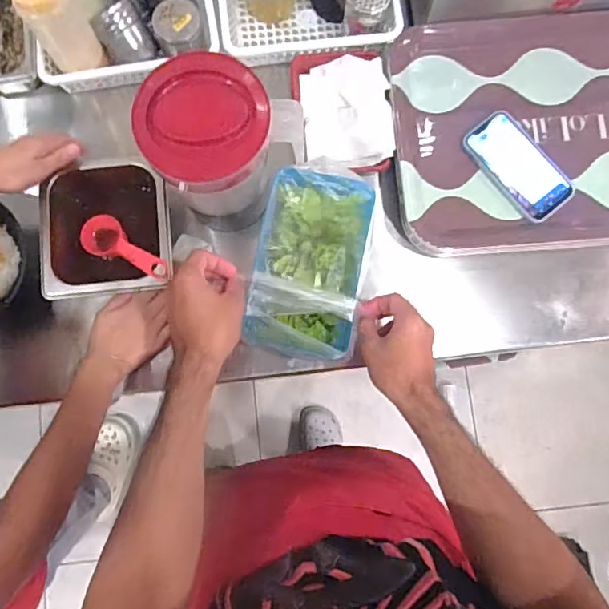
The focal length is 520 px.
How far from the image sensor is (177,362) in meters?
0.501

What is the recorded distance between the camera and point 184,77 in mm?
503

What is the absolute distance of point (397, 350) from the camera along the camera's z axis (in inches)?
21.92

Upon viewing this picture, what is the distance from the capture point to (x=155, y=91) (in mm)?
504

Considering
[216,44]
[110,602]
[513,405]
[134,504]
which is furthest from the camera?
[513,405]

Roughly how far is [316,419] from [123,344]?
880 millimetres

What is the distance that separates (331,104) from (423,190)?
0.186m

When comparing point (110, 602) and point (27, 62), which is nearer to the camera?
point (110, 602)

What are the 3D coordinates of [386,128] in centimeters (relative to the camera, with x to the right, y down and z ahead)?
(11.2, -24.2, 71.1)

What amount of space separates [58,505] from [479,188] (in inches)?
24.37

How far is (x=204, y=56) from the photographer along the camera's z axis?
0.502m

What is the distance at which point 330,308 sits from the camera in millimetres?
599

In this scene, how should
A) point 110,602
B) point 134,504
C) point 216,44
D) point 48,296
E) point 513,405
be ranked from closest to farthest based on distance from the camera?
point 110,602, point 134,504, point 48,296, point 216,44, point 513,405

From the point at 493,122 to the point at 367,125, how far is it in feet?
0.550

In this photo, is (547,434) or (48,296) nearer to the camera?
(48,296)

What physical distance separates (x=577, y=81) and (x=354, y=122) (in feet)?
1.019

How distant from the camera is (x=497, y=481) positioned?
1.587 feet

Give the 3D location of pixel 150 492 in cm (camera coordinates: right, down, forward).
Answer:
(-13.0, 15.8, 43.3)

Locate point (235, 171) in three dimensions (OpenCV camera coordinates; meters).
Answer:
(-0.072, -0.138, 0.534)

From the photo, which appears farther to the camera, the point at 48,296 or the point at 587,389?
the point at 587,389

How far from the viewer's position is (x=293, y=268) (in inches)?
24.46

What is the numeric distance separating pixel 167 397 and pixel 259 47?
0.542m

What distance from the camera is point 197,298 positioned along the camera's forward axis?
50.8 centimetres
